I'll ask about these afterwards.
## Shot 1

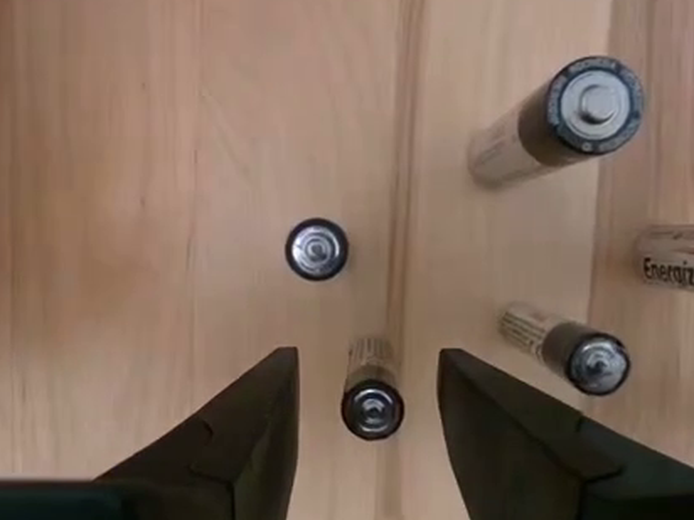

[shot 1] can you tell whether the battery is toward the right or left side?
right

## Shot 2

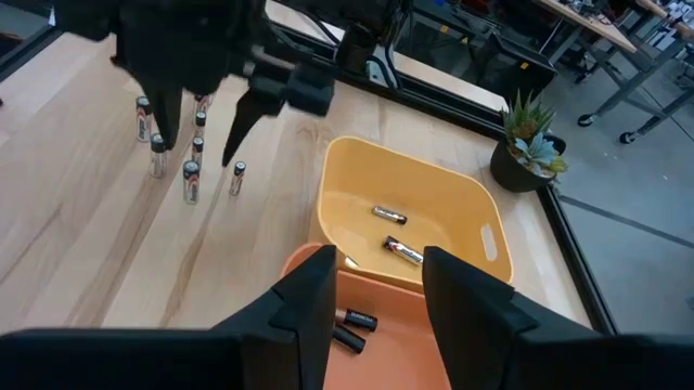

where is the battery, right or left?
left

